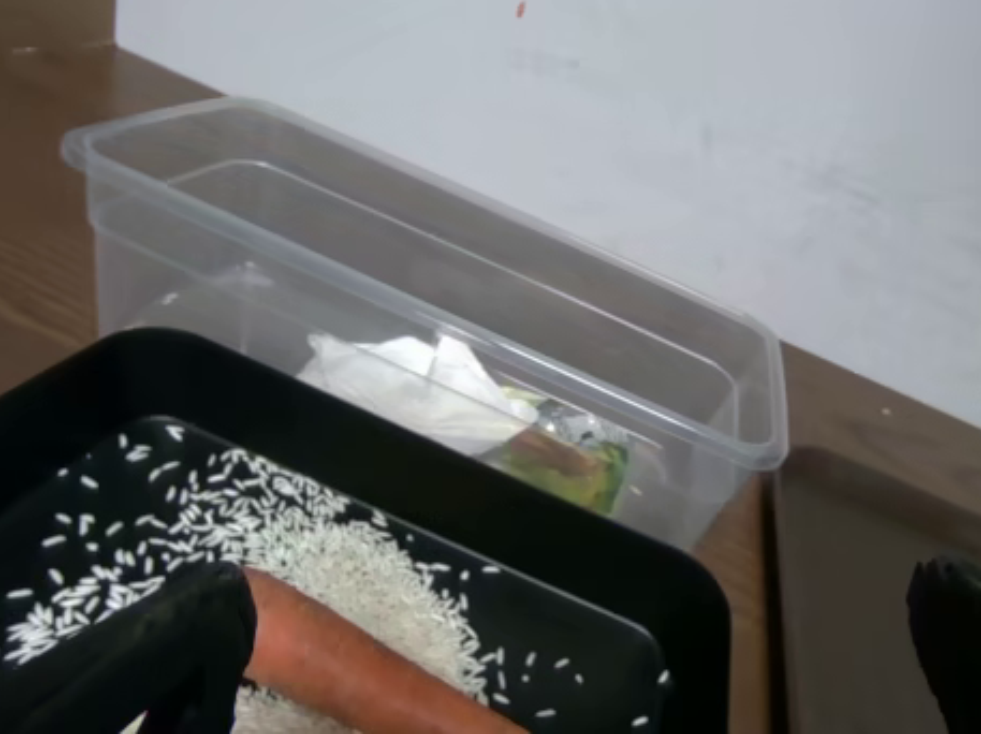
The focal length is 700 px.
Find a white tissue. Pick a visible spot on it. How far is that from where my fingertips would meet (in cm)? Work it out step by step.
Where the fingertips would meet: at (576, 594), depth ≈ 9.5 cm
White tissue: at (423, 387), depth ≈ 30.7 cm
Ahead = object depth − fingertip depth = 30.7 − 9.5 = 21.2 cm
Right of the fingertips ≈ -6.9 cm
Down from the fingertips ≈ -1.6 cm
Distance = √(ahead² + right² + down²) = √(21.2² + (-6.9)² + (-1.6)²) = 22.4 cm
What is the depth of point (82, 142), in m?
0.278
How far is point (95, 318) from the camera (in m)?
0.344
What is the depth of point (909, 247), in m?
0.566
